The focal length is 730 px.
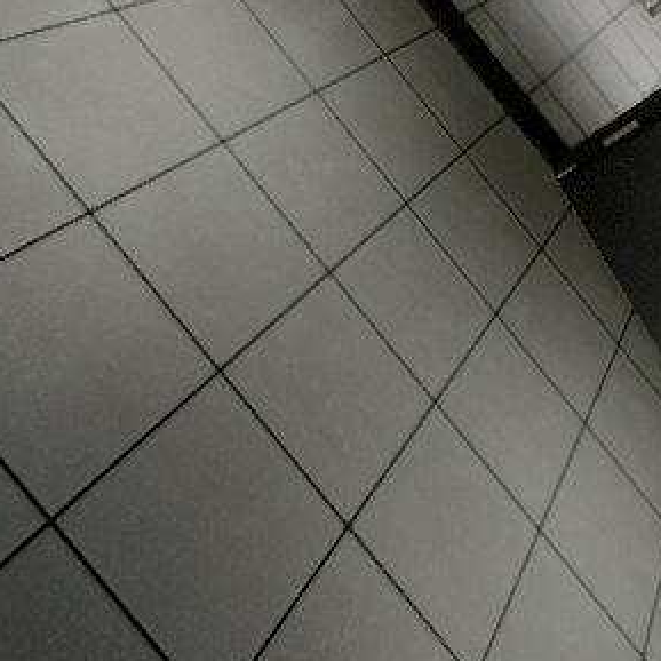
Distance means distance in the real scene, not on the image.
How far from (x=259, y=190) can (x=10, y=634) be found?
1228 millimetres

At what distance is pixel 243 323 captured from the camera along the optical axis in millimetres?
1954

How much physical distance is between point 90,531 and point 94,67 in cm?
119

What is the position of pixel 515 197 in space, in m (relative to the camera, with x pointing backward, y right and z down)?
(-2.93, 0.77, -0.56)

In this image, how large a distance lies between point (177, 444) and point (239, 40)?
4.43ft

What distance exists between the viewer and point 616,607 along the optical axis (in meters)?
2.37

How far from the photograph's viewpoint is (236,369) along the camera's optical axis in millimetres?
1895

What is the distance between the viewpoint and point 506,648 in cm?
207

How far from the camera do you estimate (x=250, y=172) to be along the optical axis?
2.15m

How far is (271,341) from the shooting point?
198 centimetres

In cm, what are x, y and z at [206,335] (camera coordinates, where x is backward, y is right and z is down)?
(-188, -30, 0)

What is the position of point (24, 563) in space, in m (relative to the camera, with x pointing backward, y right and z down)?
(-1.49, -0.56, 0.42)

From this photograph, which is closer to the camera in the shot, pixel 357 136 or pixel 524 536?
pixel 524 536

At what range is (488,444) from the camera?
2310mm

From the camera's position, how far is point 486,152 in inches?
116

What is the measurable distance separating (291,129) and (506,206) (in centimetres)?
101

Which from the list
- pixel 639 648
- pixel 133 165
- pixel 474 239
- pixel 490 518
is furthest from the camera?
pixel 474 239

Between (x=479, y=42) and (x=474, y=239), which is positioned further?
(x=479, y=42)

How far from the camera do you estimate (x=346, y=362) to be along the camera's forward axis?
6.90 ft

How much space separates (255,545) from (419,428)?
2.04 feet

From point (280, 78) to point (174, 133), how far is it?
52cm

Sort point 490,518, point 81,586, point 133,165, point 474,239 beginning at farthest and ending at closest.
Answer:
point 474,239
point 490,518
point 133,165
point 81,586

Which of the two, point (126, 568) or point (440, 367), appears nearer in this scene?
point (126, 568)
